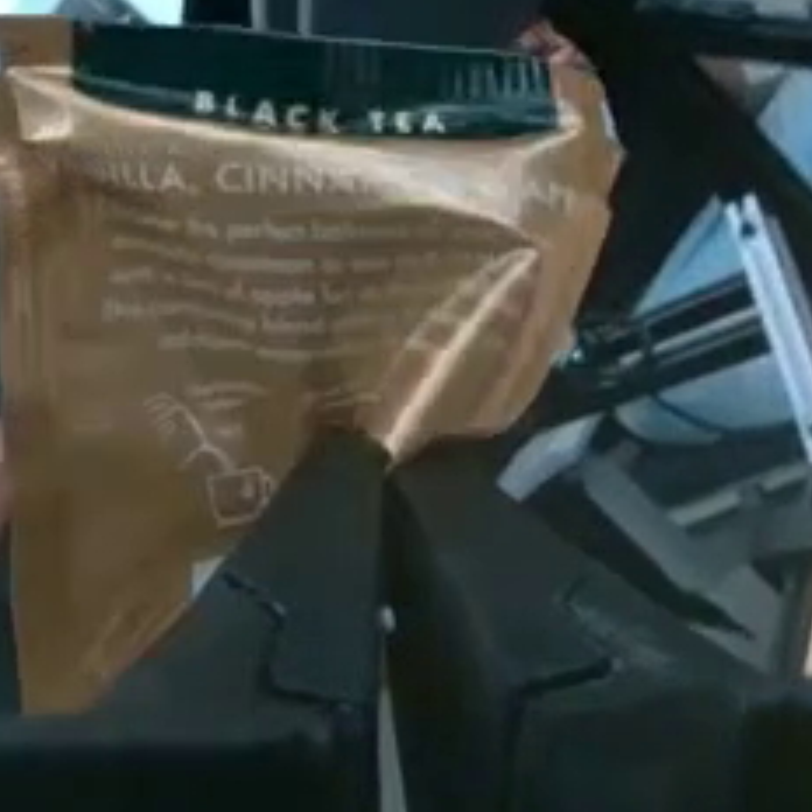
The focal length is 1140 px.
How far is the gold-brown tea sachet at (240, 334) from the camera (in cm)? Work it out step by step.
Actual span ≈ 5.3 cm
Opposite edges: (0, 365), (579, 291)
Span in pixels = √((579 − 0)² + (365 − 291)²) = 584 px
Distance = focal length × actual span / span in pixels = 1140 × 5.3 / 584 = 10.3 cm
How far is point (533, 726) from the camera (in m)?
0.060
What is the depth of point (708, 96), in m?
0.625
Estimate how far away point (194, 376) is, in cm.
10.6
